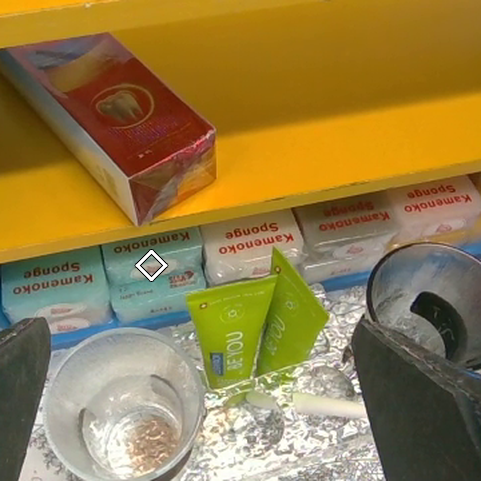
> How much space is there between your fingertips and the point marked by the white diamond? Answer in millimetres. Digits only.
225
